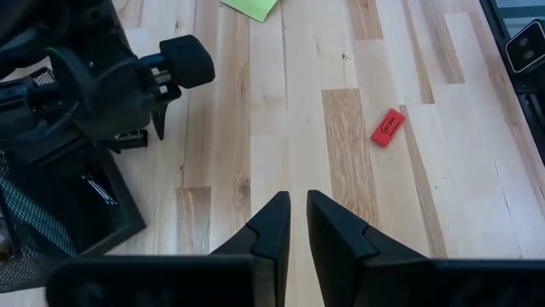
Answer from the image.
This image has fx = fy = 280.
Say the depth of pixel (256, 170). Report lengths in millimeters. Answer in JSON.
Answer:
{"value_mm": 307}
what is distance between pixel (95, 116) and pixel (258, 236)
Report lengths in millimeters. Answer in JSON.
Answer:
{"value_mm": 175}
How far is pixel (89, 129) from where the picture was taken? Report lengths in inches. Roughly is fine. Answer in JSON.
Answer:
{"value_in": 8}
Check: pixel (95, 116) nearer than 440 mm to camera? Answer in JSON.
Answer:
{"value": true}
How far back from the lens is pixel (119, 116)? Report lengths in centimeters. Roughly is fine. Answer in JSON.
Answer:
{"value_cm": 20}
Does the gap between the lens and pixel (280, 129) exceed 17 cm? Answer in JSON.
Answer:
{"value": true}
